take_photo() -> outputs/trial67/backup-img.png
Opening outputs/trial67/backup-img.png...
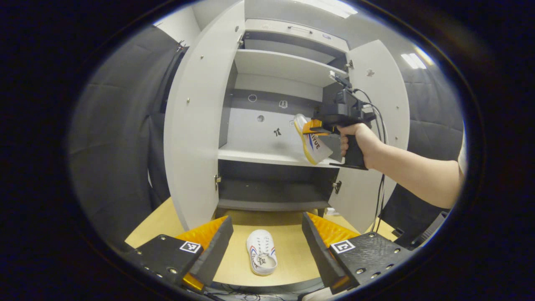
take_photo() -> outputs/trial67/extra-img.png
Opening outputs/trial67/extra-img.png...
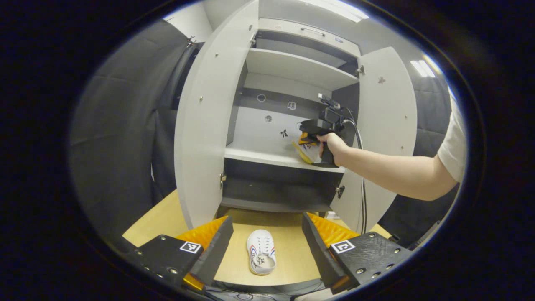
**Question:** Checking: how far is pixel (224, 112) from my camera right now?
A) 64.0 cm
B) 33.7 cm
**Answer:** B) 33.7 cm

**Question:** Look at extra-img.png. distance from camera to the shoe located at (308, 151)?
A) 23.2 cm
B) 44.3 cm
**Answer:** B) 44.3 cm

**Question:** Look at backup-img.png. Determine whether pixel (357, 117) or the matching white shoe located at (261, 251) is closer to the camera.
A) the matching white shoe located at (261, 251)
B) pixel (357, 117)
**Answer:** B) pixel (357, 117)

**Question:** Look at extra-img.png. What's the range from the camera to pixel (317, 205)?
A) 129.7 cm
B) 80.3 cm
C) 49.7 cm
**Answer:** C) 49.7 cm

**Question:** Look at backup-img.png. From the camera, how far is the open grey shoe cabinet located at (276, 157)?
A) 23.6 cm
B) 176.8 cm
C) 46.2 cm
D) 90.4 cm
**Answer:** C) 46.2 cm

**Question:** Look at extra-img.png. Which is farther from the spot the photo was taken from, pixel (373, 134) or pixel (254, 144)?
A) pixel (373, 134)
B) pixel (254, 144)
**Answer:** B) pixel (254, 144)

